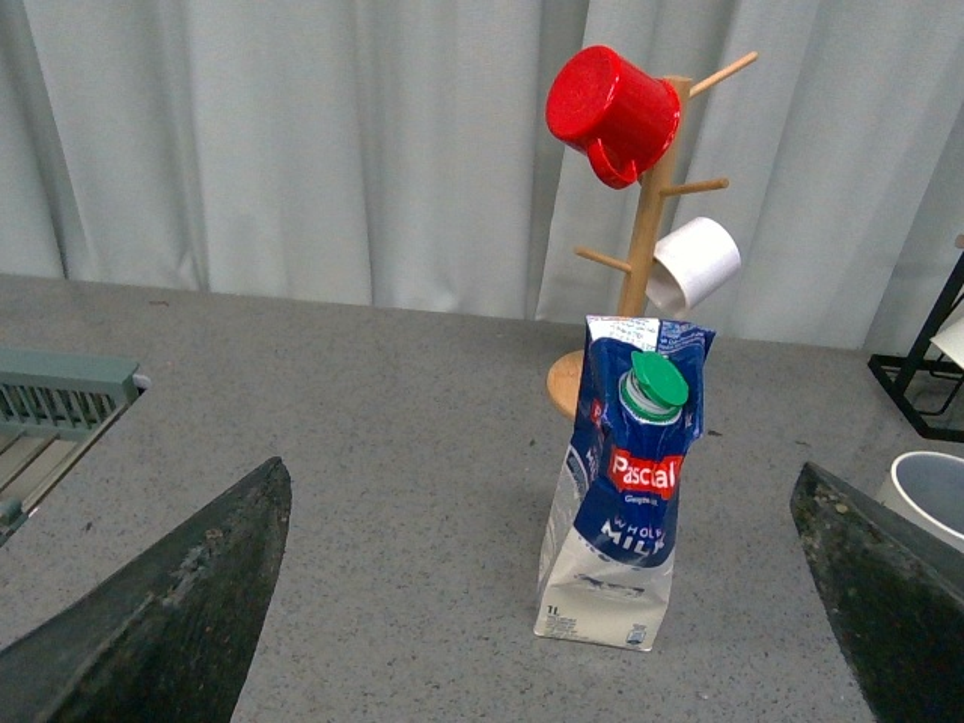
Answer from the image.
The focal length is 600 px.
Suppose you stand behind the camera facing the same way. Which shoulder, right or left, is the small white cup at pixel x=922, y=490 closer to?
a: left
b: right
b
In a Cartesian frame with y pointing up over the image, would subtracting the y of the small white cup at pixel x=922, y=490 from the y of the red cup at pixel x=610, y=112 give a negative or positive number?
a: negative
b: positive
b
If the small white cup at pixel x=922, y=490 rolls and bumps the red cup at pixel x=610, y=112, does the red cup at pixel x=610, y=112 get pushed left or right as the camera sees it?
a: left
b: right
a
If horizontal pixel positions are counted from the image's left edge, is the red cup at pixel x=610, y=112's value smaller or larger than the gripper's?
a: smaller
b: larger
b
